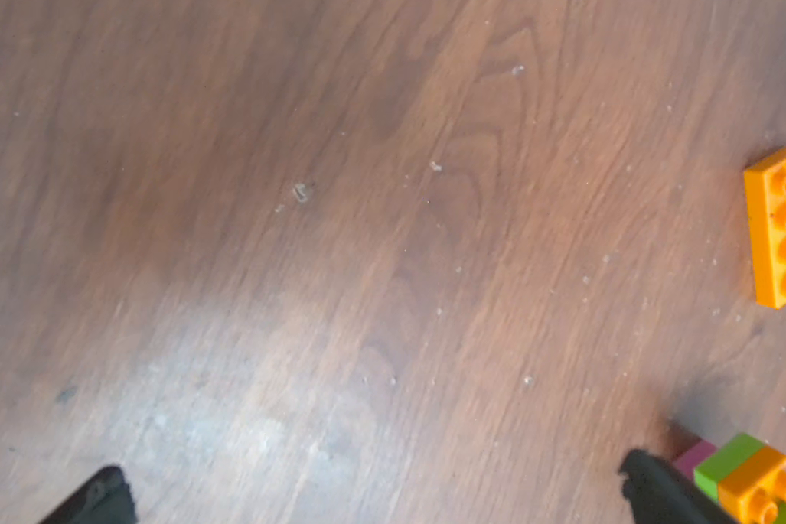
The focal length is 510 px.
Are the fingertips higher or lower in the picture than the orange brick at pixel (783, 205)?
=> lower
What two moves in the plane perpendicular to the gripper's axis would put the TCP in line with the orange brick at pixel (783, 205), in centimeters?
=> 17.9 cm to the right, then 2.3 cm down
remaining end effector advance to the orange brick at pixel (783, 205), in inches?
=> 5.5 in
